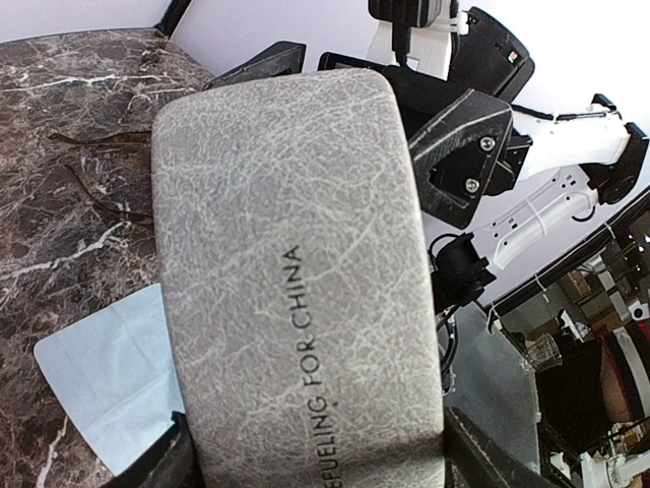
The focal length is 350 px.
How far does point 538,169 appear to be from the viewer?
11.45 inches

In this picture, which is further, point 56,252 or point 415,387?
point 56,252

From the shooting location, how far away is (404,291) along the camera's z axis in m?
0.07

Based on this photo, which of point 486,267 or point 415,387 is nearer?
point 415,387

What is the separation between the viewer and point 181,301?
76mm

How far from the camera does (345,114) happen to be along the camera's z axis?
0.08 meters

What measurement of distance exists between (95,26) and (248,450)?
0.72 metres

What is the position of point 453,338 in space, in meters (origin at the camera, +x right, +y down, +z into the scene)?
(0.231, 0.156, 0.544)

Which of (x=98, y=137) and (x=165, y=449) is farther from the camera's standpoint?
(x=98, y=137)

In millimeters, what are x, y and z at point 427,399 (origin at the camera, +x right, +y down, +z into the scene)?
(26, 36, 73)

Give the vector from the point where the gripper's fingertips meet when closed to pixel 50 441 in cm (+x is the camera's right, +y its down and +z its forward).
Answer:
(-18.3, 7.9, 6.9)

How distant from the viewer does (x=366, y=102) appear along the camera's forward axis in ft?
0.25

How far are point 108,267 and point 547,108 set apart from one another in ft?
2.37

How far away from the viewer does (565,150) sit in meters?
0.29

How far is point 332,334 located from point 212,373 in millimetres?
30

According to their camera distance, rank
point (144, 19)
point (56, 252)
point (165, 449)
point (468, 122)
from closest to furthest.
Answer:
1. point (165, 449)
2. point (468, 122)
3. point (56, 252)
4. point (144, 19)

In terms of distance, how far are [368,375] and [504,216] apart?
1.491ft

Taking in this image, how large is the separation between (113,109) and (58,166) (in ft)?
0.45

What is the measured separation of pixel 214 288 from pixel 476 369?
24.99 inches

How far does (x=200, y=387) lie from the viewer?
0.08m

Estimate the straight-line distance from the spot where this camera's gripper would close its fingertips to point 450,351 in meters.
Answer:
0.51

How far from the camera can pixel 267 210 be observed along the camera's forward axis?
0.07 metres

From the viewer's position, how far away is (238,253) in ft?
0.25

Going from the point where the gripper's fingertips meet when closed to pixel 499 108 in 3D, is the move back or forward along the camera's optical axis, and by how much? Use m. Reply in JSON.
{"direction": "forward", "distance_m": 0.038}

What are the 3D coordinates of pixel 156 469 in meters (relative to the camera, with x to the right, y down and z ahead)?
(-0.036, 0.050, 0.061)

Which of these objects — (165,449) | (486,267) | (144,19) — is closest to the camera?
(165,449)

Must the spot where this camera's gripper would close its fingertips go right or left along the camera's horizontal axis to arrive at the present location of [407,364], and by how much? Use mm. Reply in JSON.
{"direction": "right", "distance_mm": 18}
